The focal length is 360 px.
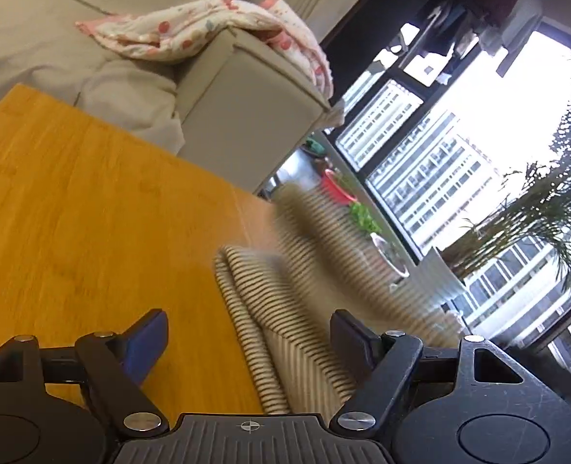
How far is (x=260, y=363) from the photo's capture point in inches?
8.77

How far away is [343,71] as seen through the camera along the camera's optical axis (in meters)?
1.16

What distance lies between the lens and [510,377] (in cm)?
7.1

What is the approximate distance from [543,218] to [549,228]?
0.07 meters

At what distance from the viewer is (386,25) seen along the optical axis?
41.17 inches

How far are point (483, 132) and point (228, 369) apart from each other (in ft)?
8.24

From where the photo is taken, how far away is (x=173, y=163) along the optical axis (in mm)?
352

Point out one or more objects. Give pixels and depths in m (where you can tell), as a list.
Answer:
- grey sofa [4,19]: 0.427 m
- folded striped beige garment [286,311]
- wooden table [53,228]: 0.190 m
- potted plant [563,209]
- pink spotted cloth [208,29]: 0.643 m

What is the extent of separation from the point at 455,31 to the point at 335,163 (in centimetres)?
148.8

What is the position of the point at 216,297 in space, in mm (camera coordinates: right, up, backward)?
(-50, -48, -259)

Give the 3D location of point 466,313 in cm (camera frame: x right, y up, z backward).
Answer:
(109.5, -48.4, -196.1)

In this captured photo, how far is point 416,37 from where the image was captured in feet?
8.23

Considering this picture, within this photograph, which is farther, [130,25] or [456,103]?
[456,103]

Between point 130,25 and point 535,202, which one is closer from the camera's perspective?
point 130,25

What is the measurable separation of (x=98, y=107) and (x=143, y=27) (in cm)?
27.4

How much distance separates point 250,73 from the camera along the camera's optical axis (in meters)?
0.58

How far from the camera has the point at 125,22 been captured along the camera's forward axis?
0.66 m

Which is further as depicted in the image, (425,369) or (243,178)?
(243,178)
